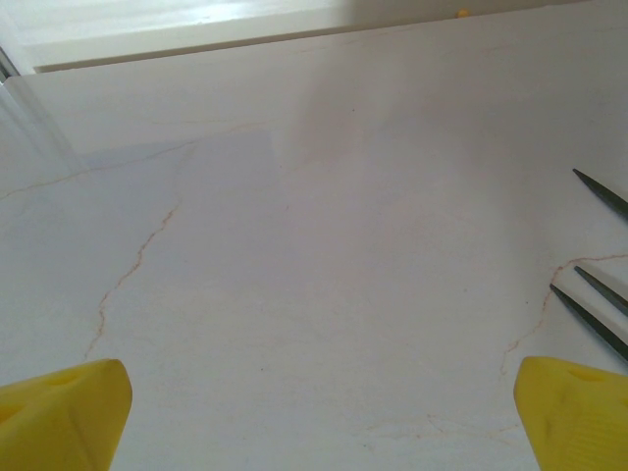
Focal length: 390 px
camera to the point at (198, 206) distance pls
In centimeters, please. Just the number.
23.4
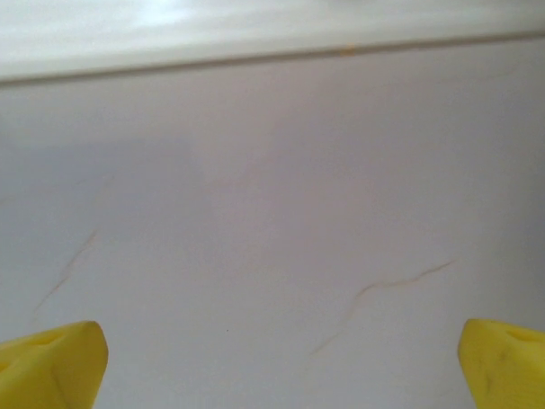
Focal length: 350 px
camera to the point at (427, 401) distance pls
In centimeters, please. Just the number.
19.5
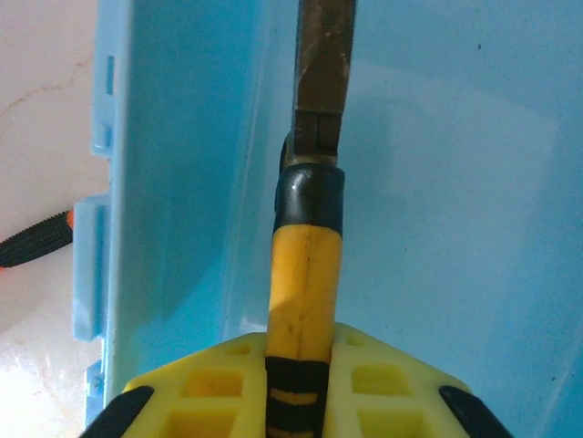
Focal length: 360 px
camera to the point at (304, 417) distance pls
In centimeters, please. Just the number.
7.1
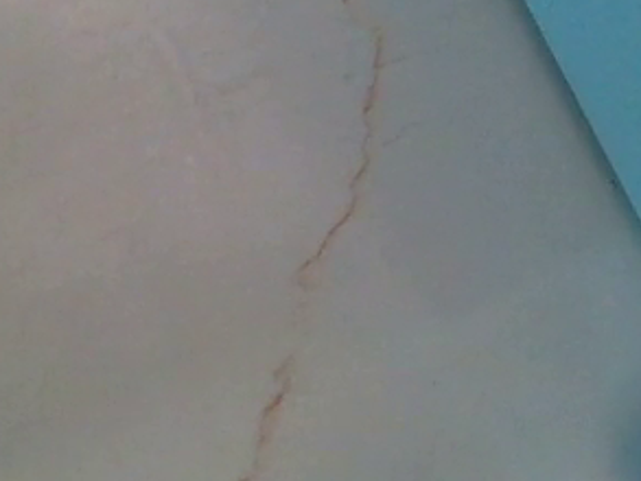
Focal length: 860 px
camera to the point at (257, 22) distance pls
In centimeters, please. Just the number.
10.0
